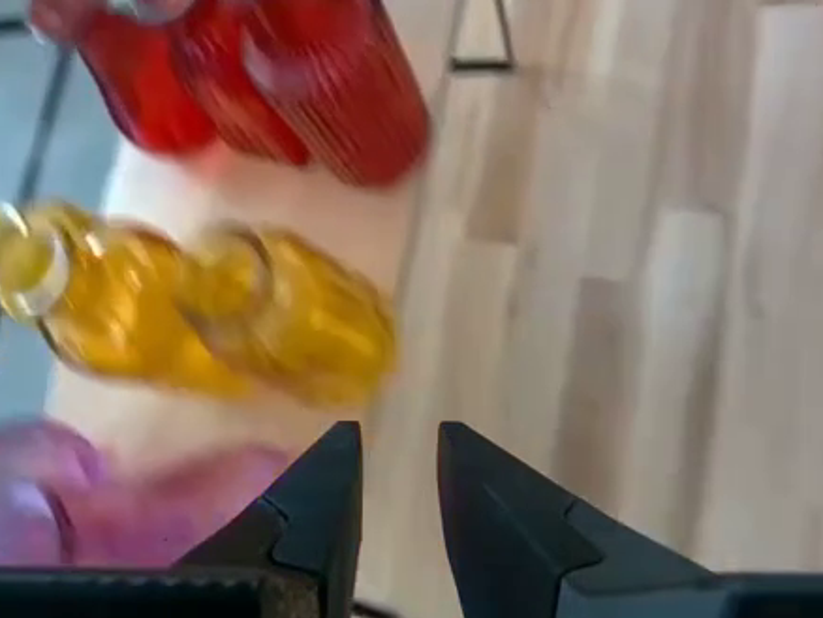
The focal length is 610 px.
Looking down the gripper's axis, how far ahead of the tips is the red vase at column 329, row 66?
approx. 6.0 inches
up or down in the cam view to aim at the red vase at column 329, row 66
up
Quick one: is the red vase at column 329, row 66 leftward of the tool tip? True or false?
true
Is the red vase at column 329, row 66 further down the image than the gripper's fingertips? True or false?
false
